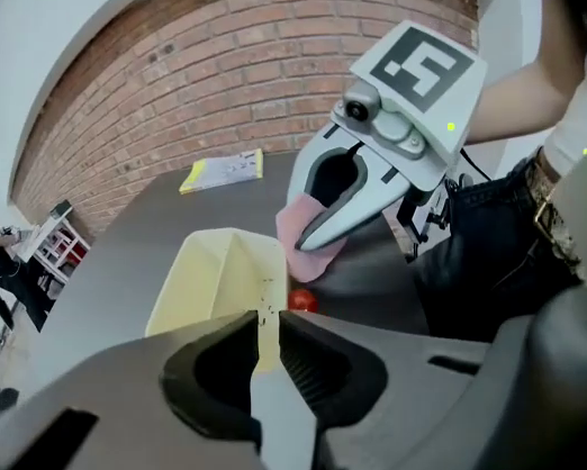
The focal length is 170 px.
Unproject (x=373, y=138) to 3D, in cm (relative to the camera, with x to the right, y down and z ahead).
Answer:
(6.4, -7.3, 11.7)

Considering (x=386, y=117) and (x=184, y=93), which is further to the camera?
(x=184, y=93)

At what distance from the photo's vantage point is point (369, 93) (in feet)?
0.313

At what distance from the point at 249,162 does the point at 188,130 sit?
0.980 ft

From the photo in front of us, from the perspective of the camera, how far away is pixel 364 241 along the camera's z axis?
27.5 cm

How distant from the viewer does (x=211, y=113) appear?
473 mm

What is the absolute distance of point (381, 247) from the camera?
10.37 inches

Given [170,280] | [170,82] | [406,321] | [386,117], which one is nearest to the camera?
[386,117]

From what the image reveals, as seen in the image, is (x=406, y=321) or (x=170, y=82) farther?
(x=170, y=82)

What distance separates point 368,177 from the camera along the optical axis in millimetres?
121

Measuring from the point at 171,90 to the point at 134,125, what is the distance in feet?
0.827

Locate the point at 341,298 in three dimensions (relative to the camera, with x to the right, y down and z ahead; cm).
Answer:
(6.3, 8.2, 21.4)

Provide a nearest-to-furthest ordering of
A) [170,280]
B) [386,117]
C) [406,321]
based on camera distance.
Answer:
1. [386,117]
2. [170,280]
3. [406,321]

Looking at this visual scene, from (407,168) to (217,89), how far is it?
62.6 centimetres

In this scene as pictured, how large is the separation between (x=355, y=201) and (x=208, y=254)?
0.157 meters

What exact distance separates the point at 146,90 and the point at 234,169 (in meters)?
0.492

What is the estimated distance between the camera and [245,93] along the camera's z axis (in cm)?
43.9

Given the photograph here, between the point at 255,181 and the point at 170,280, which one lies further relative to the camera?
the point at 255,181

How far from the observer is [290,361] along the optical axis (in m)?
0.093

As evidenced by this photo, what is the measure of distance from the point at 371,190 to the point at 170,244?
14.74 inches

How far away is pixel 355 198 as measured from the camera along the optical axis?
12.5 centimetres

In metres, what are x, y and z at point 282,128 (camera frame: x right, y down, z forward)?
(-0.029, -0.372, 0.532)

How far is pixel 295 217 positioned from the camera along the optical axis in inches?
5.35
